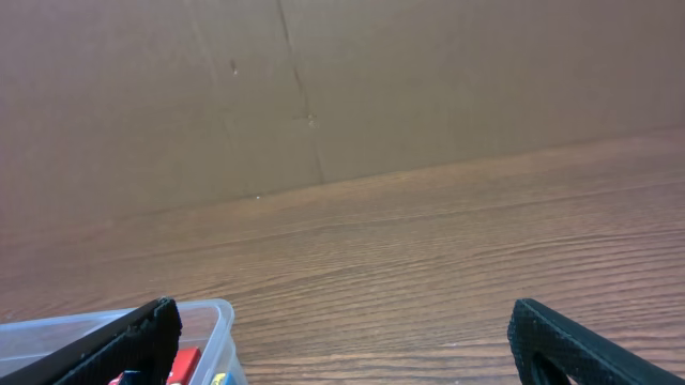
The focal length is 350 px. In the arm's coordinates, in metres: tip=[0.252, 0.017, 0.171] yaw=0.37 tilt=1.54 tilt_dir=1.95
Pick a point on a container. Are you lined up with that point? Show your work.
Container: pixel (32, 338)
Spot straight below the gripper: below the picture
Gap right in the picture ≈ -0.272 m
Gap up in the picture ≈ 0.120 m
Picture right, in the arm's axes = (cos(yaw), sin(yaw)) = (cos(0.37), sin(0.37)) = (0.932, 0.362)
Picture up, in the arm's axes = (-sin(yaw), cos(yaw)) = (-0.362, 0.932)
Move = gap right * picture right + gap up * picture up = -0.272 * (0.932, 0.362) + 0.120 * (-0.362, 0.932) = (-0.297, 0.013) m
New position = tip + move = (0.252, 0.017) + (-0.297, 0.013) = (-0.045, 0.030) m
Length of the move = sqrt((-0.297)^2 + 0.013^2) = 0.297 m
Lined up (within 0.02 m)? 0.297 >= 0.02, so no
